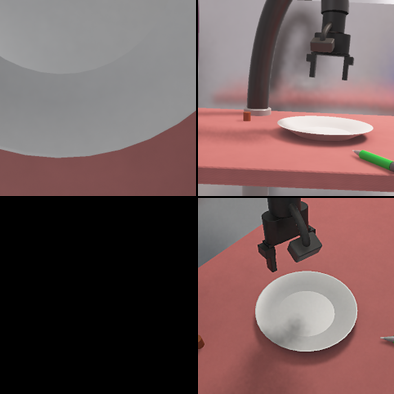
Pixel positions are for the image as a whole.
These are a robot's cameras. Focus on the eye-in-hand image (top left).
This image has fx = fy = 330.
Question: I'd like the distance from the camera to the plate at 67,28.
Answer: 7.9 inches

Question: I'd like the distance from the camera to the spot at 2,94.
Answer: 8.2 inches

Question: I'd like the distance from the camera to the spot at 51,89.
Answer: 8.4 inches

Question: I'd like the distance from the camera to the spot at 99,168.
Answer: 9.9 inches

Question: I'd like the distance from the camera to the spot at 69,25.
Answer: 7.9 inches

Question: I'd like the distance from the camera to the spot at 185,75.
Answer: 8.0 inches

